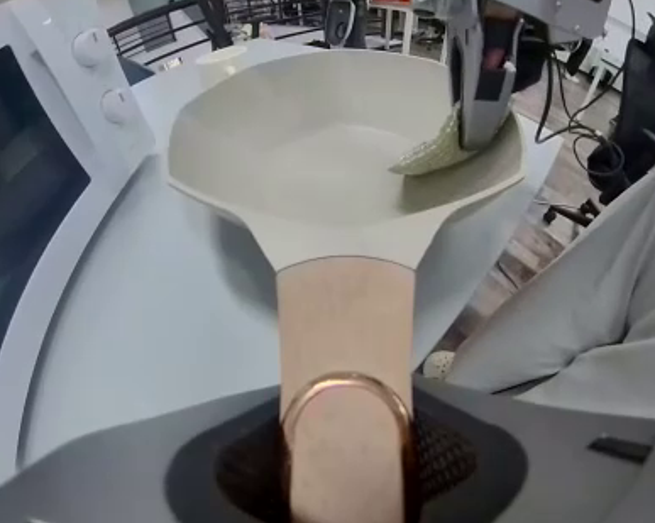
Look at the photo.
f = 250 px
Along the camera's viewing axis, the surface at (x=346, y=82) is 0.271 meters out.
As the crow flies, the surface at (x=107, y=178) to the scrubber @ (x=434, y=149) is 0.347 meters.
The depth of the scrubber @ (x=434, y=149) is 0.197 meters.
